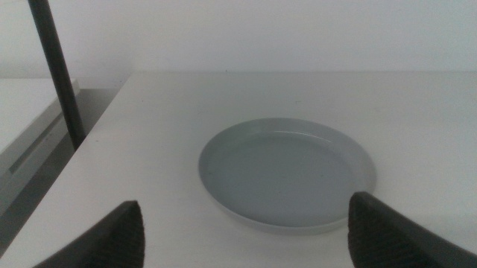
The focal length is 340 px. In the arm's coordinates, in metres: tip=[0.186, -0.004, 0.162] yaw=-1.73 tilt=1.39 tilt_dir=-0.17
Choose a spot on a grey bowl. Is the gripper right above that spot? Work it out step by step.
Grey bowl: at (285, 168)
Where the gripper would land: below the image
Gap right in the image ≈ 0.055 m
Gap up in the image ≈ 0.223 m
Image right, in the arm's axes = (cos(yaw), sin(yaw)) = (cos(-1.73), sin(-1.73)) = (-0.159, -0.987)
Image up, in the arm's axes = (-sin(yaw), cos(yaw)) = (0.987, -0.159)
Move = gap right × image right + gap up × image up = 0.055 × (-0.159, -0.987) + 0.223 × (0.987, -0.159) = (0.211, -0.090) m
New position = tip + move = (0.186, -0.004) + (0.211, -0.090) = (0.397, -0.094) m
Distance to move = √(0.211² + (-0.090)²) = 0.229 m
Lined up (within 0.02 m)? 0.229 ≥ 0.02, so no
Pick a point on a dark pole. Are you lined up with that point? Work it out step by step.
Dark pole: at (57, 56)
Where the gripper would land: below the image
Gap right in the image ≈ -0.207 m
Gap up in the image ≈ 0.288 m
Image right, in the arm's axes = (cos(yaw), sin(yaw)) = (cos(-1.73), sin(-1.73)) = (-0.159, -0.987)
Image up, in the arm's axes = (-sin(yaw), cos(yaw)) = (0.987, -0.159)
Move = gap right × image right + gap up × image up = -0.207 × (-0.159, -0.987) + 0.288 × (0.987, -0.159) = (0.317, 0.159) m
New position = tip + move = (0.186, -0.004) + (0.317, 0.159) = (0.503, 0.155) m
Distance to move = √(0.317² + 0.159²) = 0.355 m
Lined up (within 0.02 m)? 0.355 ≥ 0.02, so no
